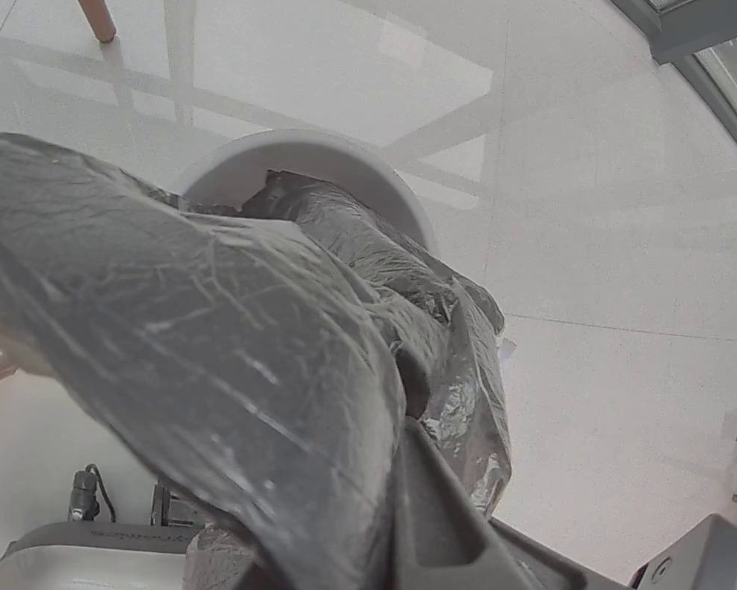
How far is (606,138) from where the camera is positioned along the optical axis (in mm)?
715

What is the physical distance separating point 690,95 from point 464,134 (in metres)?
1.128

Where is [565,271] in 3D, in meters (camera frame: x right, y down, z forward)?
(0.374, -0.035, 0.680)

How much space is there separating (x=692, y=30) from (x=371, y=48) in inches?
42.14

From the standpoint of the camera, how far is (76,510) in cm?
30.9

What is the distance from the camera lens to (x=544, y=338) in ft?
2.204

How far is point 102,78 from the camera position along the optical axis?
13.44 inches

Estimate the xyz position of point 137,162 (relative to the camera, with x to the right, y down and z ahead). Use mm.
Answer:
(-264, -142, 376)

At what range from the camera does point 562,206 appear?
0.659 meters

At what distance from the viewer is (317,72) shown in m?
0.445

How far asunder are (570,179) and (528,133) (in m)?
0.137

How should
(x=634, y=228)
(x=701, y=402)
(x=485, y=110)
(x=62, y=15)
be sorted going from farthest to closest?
(x=701, y=402) > (x=634, y=228) > (x=485, y=110) > (x=62, y=15)

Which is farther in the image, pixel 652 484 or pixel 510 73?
pixel 652 484

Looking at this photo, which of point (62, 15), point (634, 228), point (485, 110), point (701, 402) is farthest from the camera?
point (701, 402)

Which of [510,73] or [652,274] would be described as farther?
[652,274]

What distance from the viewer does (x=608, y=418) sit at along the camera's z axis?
0.817 meters

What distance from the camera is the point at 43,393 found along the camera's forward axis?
1.266 feet

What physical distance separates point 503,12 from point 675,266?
846 millimetres

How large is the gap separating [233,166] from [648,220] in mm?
983

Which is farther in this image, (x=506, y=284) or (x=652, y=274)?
(x=652, y=274)

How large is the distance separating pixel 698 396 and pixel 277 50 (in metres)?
1.628

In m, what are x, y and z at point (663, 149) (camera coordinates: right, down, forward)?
(0.833, -0.372, 0.851)

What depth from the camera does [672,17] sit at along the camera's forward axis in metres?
0.769
